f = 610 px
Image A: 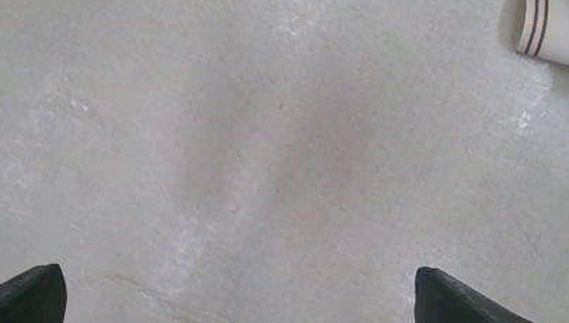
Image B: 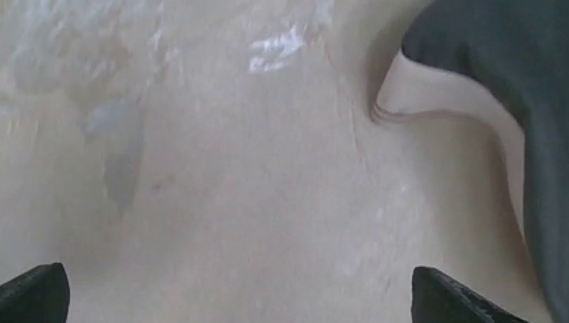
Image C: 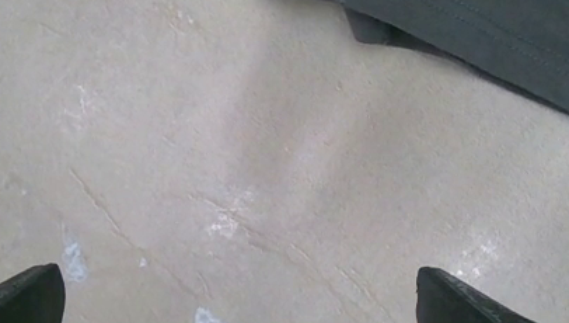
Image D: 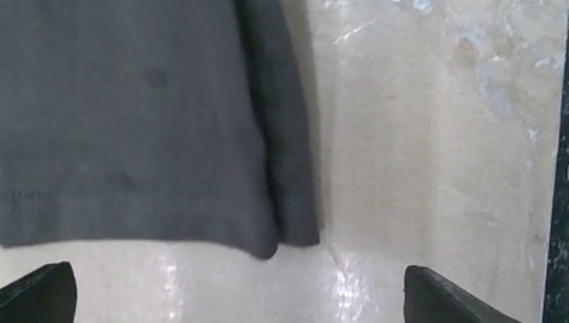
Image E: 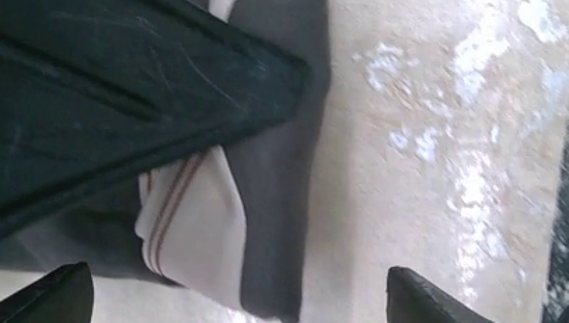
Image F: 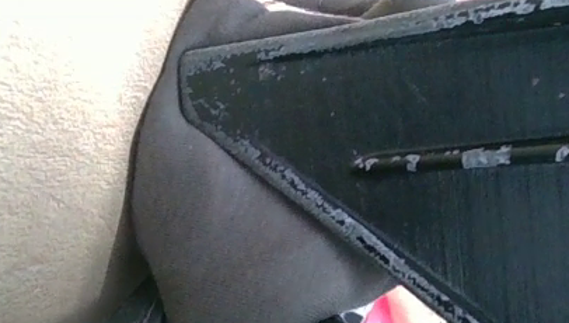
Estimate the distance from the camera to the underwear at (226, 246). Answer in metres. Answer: 0.11 metres.
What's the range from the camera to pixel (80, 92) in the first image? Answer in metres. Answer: 0.25 metres.
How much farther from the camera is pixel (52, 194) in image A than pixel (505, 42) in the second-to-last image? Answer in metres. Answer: 0.09 metres.
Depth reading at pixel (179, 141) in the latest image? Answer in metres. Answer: 0.11 metres.
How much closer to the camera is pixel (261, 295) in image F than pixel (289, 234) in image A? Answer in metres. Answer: 0.15 metres.
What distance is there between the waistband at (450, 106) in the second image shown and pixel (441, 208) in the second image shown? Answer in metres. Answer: 0.05 metres.
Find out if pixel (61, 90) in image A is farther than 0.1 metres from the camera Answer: Yes.
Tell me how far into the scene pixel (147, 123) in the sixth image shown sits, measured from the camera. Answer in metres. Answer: 0.11 metres.
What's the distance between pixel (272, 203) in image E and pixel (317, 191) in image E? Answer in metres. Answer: 0.03 metres.
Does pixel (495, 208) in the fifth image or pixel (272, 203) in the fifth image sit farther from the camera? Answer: Pixel (495, 208) in the fifth image.
